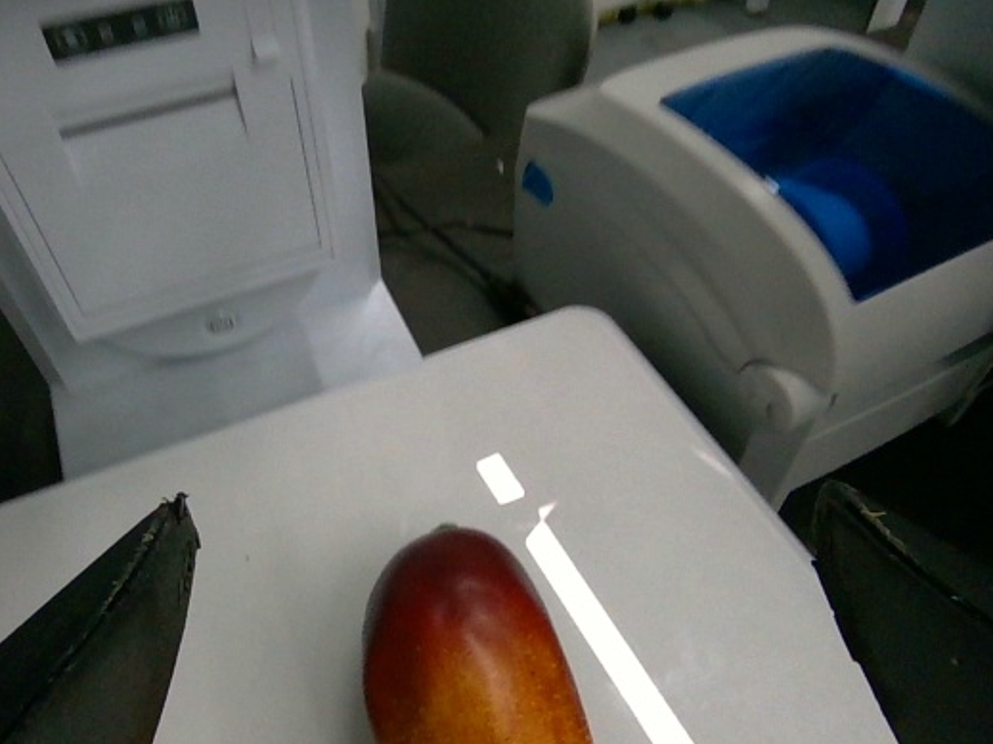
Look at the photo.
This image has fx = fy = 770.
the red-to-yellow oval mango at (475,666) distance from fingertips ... 12.5 cm
